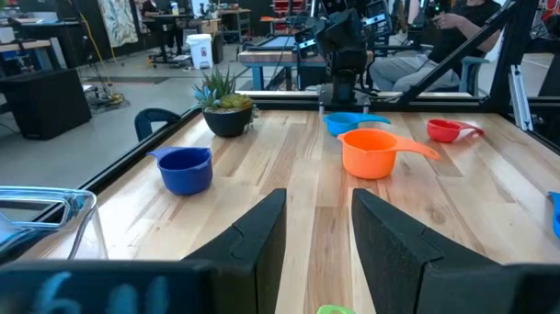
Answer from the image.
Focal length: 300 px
required lateral move for the handle seen at (407,144) - right
the blue cup seen at (187,179) side relative to gripper (left/right) - left
forward gap from the fingertips along the tool axis to the handle seen at (407,144) - 31.7 cm
distance camera to the blue cup seen at (187,179) - 41.1 cm
